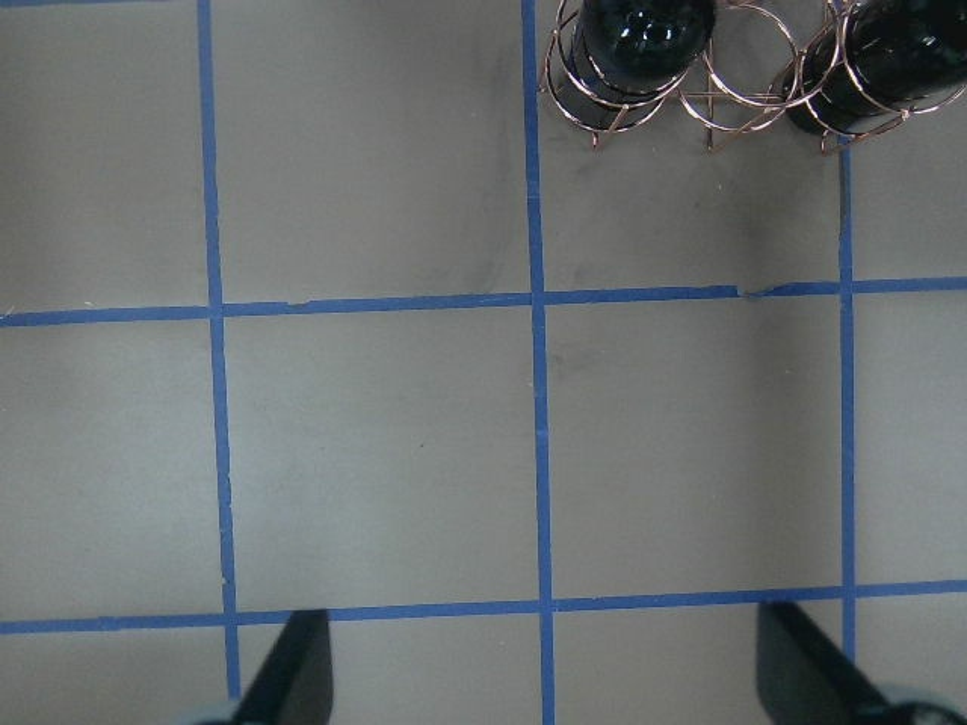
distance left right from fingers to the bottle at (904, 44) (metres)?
Probably 0.214 metres to the right.
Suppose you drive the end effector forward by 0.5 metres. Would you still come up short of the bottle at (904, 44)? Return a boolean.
false
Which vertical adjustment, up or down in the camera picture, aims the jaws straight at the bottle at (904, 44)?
The answer is up.
